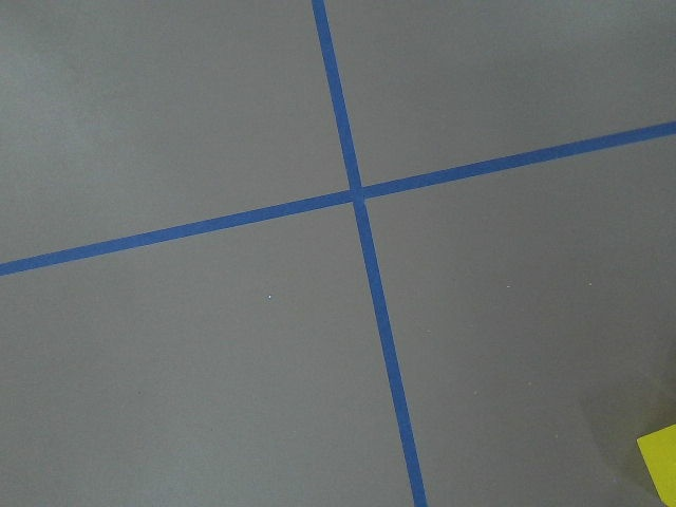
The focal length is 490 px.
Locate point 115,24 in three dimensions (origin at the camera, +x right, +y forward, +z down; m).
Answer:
(-0.188, 0.414, -0.195)

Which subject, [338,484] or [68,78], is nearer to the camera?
[338,484]

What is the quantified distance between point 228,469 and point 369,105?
1.033 feet

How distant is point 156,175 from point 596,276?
0.361m

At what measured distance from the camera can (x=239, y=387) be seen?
1.296ft

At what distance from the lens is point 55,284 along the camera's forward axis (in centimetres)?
40.8

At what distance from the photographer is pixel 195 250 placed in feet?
1.318

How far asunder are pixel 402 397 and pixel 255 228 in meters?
0.179

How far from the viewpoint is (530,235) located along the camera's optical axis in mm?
386

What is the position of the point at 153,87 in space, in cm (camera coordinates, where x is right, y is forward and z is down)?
(-15.4, 40.9, -14.1)

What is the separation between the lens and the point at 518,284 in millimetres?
385

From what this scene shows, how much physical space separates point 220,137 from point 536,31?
0.269 m

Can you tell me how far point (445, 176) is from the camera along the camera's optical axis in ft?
1.286

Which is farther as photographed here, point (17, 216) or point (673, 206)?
point (17, 216)

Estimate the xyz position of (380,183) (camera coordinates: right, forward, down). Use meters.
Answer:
(0.034, 0.395, -0.058)

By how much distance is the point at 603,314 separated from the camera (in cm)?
38.0

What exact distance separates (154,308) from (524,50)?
0.365 m

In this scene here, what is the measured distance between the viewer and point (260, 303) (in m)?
0.397

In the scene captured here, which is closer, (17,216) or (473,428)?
(473,428)

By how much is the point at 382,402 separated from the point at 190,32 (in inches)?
13.49

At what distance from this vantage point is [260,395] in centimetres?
39.4
